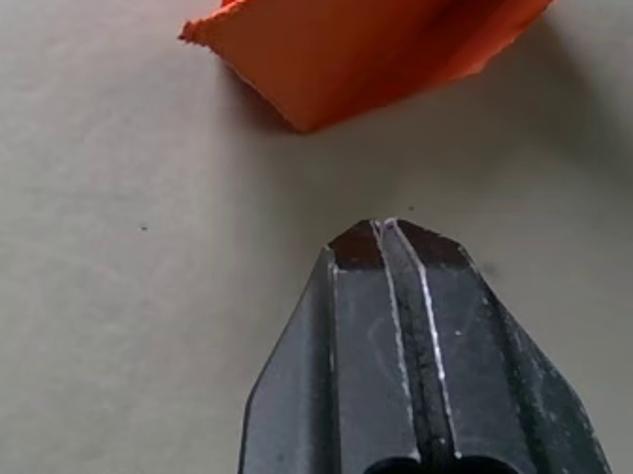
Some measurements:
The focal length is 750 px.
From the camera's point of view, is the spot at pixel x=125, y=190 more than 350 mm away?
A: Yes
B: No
B
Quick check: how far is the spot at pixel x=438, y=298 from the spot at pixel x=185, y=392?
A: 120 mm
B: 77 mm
B
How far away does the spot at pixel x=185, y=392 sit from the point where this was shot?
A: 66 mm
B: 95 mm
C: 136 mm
C
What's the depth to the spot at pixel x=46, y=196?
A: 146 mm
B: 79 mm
A
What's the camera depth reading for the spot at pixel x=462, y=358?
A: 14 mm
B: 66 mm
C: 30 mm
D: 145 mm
B
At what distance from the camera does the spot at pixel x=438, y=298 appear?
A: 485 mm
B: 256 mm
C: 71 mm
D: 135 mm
C
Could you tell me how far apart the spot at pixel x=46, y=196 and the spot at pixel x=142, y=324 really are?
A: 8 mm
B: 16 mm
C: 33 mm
C
